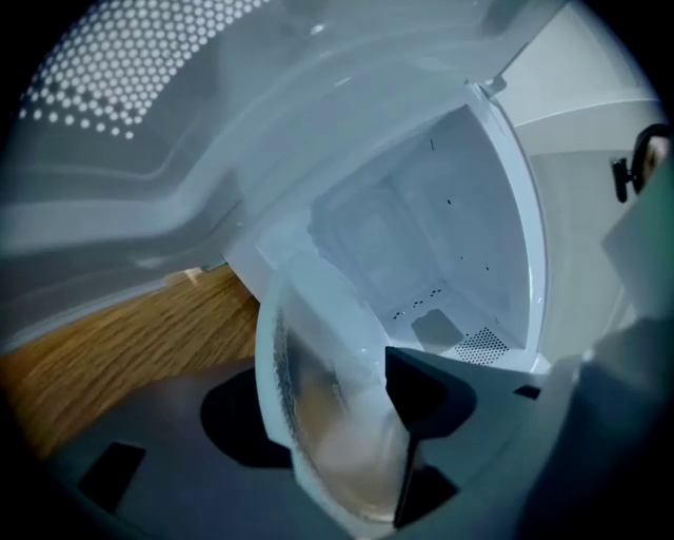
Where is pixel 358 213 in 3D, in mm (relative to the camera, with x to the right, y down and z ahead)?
(43, -119, 316)

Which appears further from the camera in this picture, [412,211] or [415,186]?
[412,211]

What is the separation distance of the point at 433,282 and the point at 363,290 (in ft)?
0.564

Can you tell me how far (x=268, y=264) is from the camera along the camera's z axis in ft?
0.322

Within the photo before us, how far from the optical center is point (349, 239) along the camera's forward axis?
1.108 feet

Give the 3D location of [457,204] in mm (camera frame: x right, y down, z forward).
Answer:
(157, -88, 170)

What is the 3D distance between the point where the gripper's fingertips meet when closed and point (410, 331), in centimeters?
23.9

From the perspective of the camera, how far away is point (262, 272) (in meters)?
0.100

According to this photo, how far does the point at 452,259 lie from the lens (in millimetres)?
268

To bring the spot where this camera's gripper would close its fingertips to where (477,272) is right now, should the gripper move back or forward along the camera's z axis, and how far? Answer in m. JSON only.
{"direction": "forward", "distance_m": 0.099}

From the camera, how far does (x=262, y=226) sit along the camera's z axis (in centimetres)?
9.1

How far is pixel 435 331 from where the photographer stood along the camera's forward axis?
252 millimetres

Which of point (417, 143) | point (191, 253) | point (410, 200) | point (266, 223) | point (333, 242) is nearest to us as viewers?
point (191, 253)

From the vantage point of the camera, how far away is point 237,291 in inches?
4.59

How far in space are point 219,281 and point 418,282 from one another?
0.379 metres

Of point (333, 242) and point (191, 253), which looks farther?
point (333, 242)

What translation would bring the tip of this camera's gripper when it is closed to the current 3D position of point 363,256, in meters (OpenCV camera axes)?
(0.050, -0.085, 0.239)

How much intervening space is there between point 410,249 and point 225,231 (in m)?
0.340

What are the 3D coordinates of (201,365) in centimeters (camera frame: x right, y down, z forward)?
(-7.6, 5.3, 6.4)

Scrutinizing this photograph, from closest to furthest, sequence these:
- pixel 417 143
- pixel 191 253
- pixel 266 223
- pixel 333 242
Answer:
pixel 191 253
pixel 266 223
pixel 417 143
pixel 333 242

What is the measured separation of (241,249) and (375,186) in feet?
0.932

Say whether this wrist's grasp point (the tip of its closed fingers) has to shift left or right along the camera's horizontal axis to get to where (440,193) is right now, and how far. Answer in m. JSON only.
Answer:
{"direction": "right", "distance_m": 0.136}

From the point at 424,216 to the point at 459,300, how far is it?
0.179 metres

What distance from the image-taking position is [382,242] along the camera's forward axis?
33.3 centimetres

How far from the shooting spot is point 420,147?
5.31 inches

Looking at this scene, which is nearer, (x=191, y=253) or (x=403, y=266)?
(x=191, y=253)

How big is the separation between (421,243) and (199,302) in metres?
0.369
